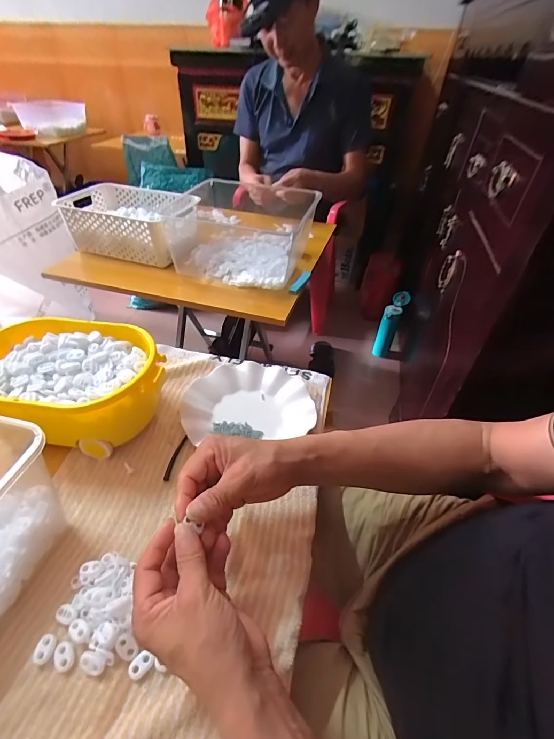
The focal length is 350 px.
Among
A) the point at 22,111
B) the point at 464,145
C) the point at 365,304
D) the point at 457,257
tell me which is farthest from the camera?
the point at 22,111

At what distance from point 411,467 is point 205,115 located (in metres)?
1.72

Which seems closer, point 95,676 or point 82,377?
point 95,676

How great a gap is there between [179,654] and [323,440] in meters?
0.22

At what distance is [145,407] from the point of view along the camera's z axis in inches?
16.86

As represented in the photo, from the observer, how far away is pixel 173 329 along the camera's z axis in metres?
1.43

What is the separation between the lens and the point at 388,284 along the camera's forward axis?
161.7 centimetres

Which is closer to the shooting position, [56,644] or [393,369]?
[56,644]

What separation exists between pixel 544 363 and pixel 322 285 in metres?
1.05

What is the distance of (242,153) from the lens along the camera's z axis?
1.44m

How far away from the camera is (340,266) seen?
6.314ft

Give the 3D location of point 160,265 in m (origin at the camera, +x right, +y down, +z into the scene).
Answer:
(-0.284, -0.246, 0.873)

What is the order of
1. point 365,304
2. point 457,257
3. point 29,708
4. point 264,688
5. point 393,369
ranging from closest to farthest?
point 264,688
point 29,708
point 457,257
point 393,369
point 365,304

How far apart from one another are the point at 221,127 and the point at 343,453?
1.70 meters

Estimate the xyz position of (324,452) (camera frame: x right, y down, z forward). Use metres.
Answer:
(0.047, 0.086, 0.354)

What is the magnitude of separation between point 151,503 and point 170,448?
0.08 m

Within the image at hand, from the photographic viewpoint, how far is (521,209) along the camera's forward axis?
52.3 centimetres

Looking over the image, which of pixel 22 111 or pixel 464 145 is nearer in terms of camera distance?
pixel 464 145

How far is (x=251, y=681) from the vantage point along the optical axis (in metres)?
0.22

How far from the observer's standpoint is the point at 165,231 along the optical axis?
81.9 centimetres

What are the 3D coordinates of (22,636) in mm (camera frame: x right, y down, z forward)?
(-233, 244, 296)

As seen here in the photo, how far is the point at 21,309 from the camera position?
4.254 feet

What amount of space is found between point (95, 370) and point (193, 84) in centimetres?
151.9
